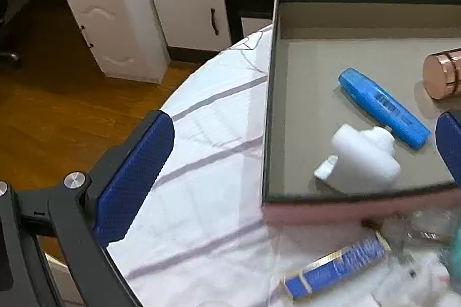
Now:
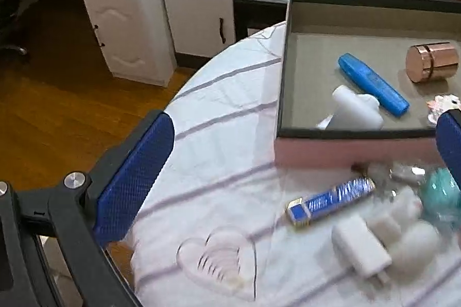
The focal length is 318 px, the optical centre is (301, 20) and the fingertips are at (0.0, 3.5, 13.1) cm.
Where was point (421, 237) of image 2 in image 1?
out of view
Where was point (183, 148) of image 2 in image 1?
[155, 203]
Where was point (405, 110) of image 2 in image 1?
[426, 140]
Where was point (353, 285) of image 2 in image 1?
out of view
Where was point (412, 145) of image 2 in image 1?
[436, 198]
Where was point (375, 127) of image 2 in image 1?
[390, 179]
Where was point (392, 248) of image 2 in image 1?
out of view
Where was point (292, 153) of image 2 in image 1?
[285, 214]
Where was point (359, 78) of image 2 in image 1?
[367, 101]
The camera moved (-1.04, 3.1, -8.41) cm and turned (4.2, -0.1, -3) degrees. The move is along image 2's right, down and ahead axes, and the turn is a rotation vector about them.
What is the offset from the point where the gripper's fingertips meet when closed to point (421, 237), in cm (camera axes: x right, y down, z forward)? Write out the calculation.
Same point in image 1: out of view, so can't triangulate
Depth by eye: about 18.5 cm
Right of the camera: about 9.0 cm
Down from the camera: about 16.2 cm
Offset = (right, down, depth) - fingertips = (9.0, 16.2, 18.5) - (0.0, 3.5, 13.1) = (9.0, 12.7, 5.4) cm
Would the fingertips close on that exact spot? no
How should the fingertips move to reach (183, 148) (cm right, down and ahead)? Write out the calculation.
Same point in image 1: (155, 203)
Lens distortion: too large to triangulate
Depth by eye: about 28.0 cm
Right of the camera: about -11.7 cm
Down from the camera: about 12.6 cm
Offset = (right, down, depth) - fingertips = (-11.7, 12.6, 28.0) - (0.0, 3.5, 13.1) = (-11.7, 9.1, 14.9) cm
Would the fingertips close on that exact spot? no
